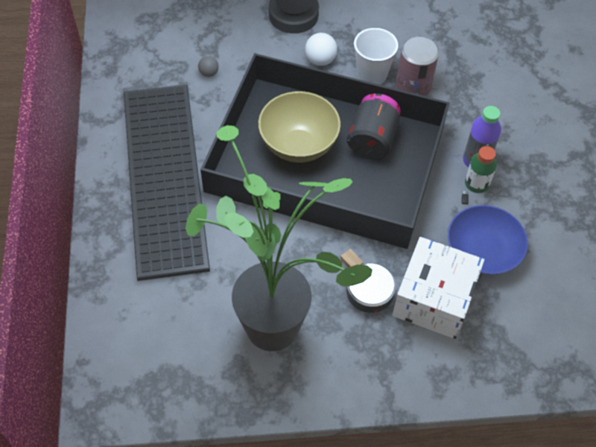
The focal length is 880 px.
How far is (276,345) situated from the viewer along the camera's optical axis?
1.46 meters

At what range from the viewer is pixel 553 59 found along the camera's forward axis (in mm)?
1858

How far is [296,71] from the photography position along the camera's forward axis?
175.1cm

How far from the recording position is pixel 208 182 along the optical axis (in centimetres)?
163.2

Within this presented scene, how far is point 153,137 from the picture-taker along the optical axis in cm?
171.1

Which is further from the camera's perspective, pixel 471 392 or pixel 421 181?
pixel 421 181

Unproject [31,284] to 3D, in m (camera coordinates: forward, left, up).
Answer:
(1.510, 0.459, -0.105)

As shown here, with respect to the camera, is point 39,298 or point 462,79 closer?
point 39,298

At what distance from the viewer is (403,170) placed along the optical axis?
169.6 cm

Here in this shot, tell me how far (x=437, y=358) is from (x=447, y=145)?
0.46m

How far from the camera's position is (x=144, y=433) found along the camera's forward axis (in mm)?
1418

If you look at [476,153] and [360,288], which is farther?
[476,153]

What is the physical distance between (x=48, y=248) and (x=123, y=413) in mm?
390

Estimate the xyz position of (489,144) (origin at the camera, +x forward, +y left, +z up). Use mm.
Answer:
(1630, -355, 147)

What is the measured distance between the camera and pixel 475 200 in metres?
1.67

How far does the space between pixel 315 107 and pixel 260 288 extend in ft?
1.50

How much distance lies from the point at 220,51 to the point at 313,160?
0.34 m
